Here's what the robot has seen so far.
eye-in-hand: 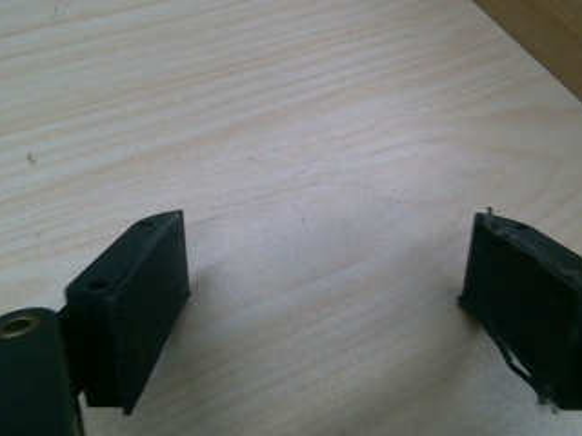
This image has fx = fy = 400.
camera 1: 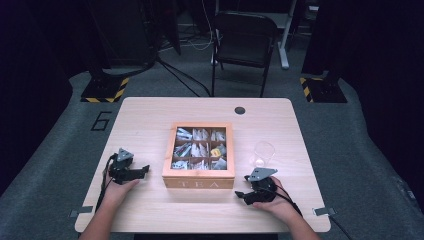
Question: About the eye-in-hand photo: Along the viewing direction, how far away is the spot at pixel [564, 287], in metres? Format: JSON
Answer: {"estimate_m": 0.060}

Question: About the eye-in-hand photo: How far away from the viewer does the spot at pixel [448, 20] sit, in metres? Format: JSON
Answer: {"estimate_m": 0.158}

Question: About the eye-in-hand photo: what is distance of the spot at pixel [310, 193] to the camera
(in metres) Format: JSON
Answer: {"estimate_m": 0.118}

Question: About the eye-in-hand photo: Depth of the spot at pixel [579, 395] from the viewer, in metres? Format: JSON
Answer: {"estimate_m": 0.062}

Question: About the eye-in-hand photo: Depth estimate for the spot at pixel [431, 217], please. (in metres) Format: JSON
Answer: {"estimate_m": 0.114}

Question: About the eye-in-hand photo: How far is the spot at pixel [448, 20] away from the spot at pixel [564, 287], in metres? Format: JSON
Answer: {"estimate_m": 0.135}

